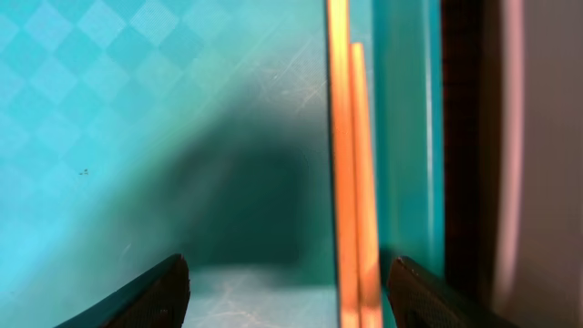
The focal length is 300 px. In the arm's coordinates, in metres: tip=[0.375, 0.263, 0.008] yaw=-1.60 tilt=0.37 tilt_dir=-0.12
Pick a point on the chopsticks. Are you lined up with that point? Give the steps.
Chopsticks: pixel (348, 164)
Where the gripper would land: (287, 257)
Offset right in the image ≈ 0.021 m
Offset up in the image ≈ 0.034 m
Image right, in the arm's axes = (cos(yaw), sin(yaw)) = (cos(-1.60), sin(-1.60)) = (-0.029, -1.000)
Image up, in the arm's axes = (-sin(yaw), cos(yaw)) = (1.000, -0.029)
Move = offset right × image right + offset up × image up = 0.021 × (-0.029, -1.000) + 0.034 × (1.000, -0.029) = (0.033, -0.022) m
Goal = tip + move = (0.375, 0.263) + (0.033, -0.022) = (0.408, 0.241) m
Distance to move = √(0.033² + (-0.022)²) = 0.040 m
Lined up (within 0.02 m)? 0.040 ≥ 0.02, so no
